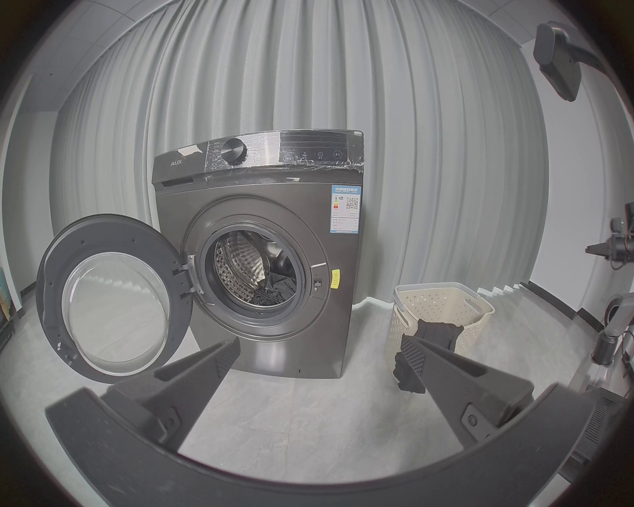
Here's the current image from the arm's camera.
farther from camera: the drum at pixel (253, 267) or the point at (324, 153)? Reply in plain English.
The drum at pixel (253, 267) is further away.
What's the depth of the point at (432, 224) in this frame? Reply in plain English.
About 35.6 in.
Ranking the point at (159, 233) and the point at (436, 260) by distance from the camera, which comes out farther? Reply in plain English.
Looks like the point at (436, 260).
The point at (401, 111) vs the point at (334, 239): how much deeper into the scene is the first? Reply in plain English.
That's about 12.8 in.
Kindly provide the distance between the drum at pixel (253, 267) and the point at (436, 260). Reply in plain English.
Around 44.8 in.
